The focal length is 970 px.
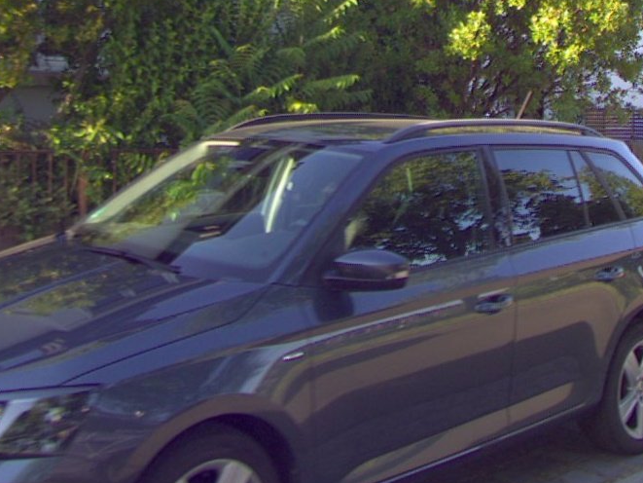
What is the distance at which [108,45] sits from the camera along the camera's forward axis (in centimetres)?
747

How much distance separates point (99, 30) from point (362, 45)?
9.66 ft

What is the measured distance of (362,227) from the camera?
4.61 meters

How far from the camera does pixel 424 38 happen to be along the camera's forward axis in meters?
10.1

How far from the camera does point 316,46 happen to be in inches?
358

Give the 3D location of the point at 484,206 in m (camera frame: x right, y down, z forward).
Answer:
(0.67, -0.14, 4.00)

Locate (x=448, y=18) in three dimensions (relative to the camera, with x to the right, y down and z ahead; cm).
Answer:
(123, -207, 921)

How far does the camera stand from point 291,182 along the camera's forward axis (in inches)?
183

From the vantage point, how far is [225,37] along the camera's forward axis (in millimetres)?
7785

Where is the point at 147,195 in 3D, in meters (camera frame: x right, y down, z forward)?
(-0.77, -0.20, 4.27)

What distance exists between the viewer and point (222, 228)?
4602mm

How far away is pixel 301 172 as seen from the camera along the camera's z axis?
15.7 ft

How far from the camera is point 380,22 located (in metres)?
10.8
